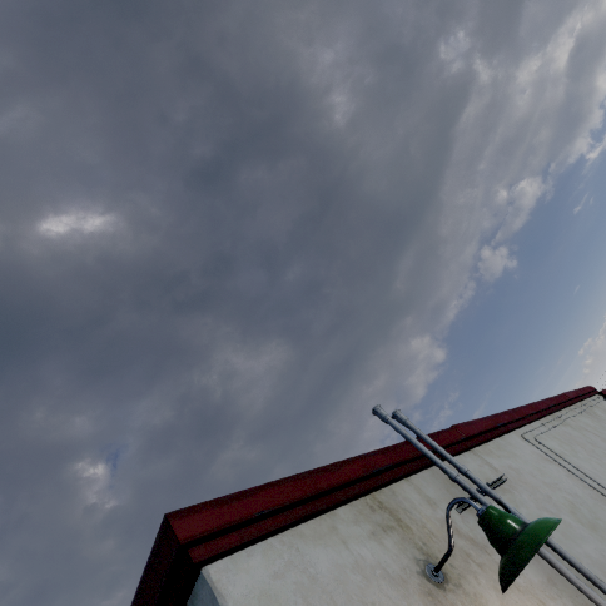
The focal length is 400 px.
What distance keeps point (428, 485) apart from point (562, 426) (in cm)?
409

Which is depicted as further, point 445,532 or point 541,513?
point 541,513

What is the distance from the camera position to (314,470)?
7.96 ft

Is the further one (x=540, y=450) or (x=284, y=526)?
(x=540, y=450)

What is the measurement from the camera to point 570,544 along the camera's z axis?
9.29 ft

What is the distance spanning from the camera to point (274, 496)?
209cm

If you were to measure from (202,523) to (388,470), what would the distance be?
1.48 m

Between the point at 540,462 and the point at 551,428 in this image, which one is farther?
the point at 551,428

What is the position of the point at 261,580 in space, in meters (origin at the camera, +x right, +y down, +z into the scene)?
(-0.19, 1.27, 1.70)

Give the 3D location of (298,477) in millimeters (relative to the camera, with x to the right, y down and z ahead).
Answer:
(-20, 1076, 2306)

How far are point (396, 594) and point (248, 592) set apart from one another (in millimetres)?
785

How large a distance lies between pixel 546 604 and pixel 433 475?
1.07 m

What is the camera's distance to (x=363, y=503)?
2.42 m

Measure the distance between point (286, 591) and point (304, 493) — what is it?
554mm

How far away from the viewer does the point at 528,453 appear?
13.7 ft

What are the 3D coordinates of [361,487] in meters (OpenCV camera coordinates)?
(0.39, 1.23, 2.47)

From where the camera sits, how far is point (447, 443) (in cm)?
346

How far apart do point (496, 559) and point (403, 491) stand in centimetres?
71

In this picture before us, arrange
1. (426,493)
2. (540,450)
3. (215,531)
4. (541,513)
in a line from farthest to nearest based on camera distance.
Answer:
1. (540,450)
2. (541,513)
3. (426,493)
4. (215,531)

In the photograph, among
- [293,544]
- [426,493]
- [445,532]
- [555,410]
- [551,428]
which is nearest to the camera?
[293,544]

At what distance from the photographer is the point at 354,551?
6.67ft

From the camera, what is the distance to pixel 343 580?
6.03 feet

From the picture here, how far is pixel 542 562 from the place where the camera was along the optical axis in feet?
8.20
